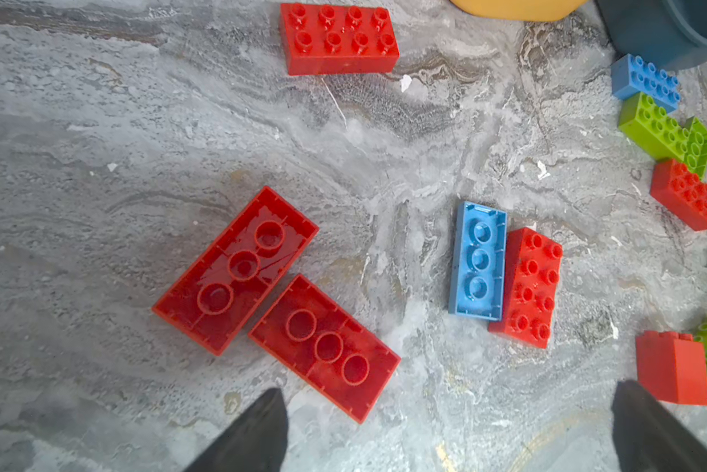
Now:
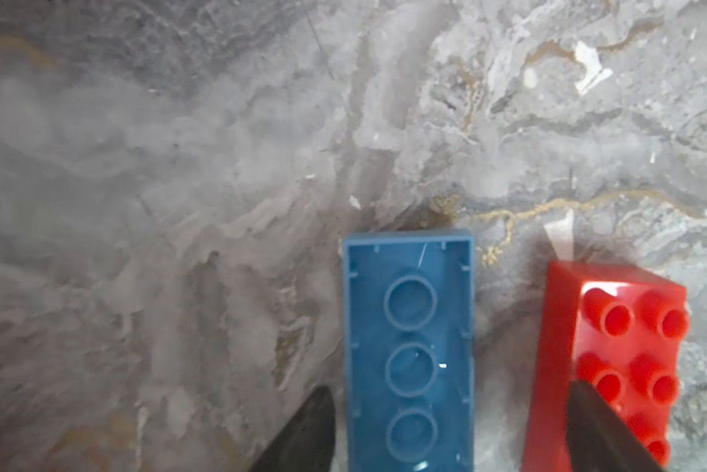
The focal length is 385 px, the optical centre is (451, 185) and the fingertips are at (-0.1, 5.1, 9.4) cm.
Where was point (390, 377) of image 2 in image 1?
[474, 259]
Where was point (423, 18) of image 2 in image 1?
[488, 138]
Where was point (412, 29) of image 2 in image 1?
[484, 140]
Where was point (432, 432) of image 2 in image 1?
[486, 290]
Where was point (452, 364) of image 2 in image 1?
[495, 262]
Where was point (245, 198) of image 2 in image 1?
[421, 182]
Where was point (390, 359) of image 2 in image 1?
[475, 251]
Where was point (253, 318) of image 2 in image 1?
[416, 230]
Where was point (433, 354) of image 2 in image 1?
[489, 255]
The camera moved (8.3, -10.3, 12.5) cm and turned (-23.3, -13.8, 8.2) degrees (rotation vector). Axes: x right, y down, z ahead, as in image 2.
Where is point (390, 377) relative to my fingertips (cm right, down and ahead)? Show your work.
Match in image 1: (474, 259)
Lens distortion: small
Without the rotation = (474, 259) rotated by (23.3, 13.8, -8.2) degrees = (571, 88)
Shift in y = 88 - 377 = -289 px
Pixels from centre = 88 - 185 = -97 px
Depth = (focal length * move down - pixels from centre * move ahead) / shift = (385 * (-10.3) - (-97) * 12.5) / (-289) = (-3965.5 - (-1212.5)) / (-289) = -2753 / (-289) = 9.5 cm
Right of the camera: about -1.5 cm
Down from the camera: about 4.4 cm
Offset = (right, down, depth) - fingertips = (-1.5, 4.4, 9.5) - (-0.1, 5.1, 9.4) = (-1.4, -0.7, 0.1) cm
Between the fingers? yes
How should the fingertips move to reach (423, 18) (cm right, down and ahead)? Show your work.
Match in image 1: (488, 138)
Lens distortion: small
Without the rotation = (488, 138) rotated by (23.3, 13.8, -8.2) degrees = (579, -62)
Shift in x = 579 - 423 = 156 px
Pixels from centre = 579 - 451 = 128 px
Depth = (focal length * move right - pixels from centre * move ahead) / shift = (385 * 8.3 - 128 * 12.5) / 156 = (3195.5 - 1600) / 156 = 1595.5 / 156 = 10.2 cm
Right of the camera: about -0.8 cm
Down from the camera: about -4.2 cm
Offset = (right, down, depth) - fingertips = (-0.8, -4.2, 10.2) - (-0.1, 5.1, 9.4) = (-0.7, -9.3, 0.8) cm
Between the fingers? no
